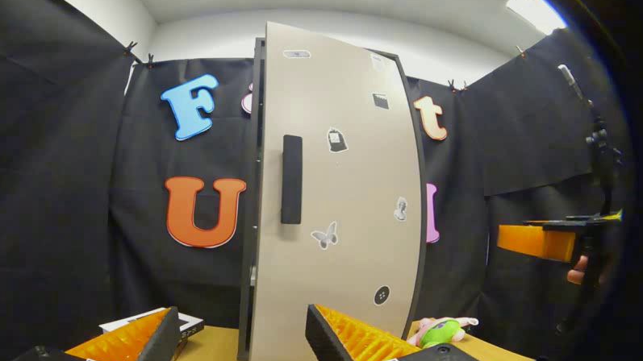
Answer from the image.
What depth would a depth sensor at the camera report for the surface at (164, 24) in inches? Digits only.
58.8

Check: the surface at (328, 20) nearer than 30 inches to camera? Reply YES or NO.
NO

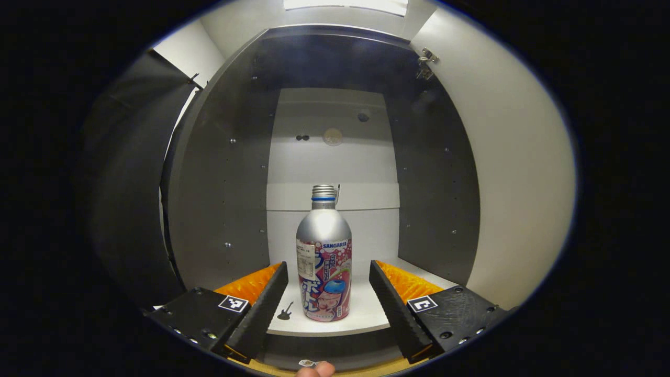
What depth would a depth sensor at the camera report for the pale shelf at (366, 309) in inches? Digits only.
6.9

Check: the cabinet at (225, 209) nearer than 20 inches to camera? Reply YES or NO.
YES

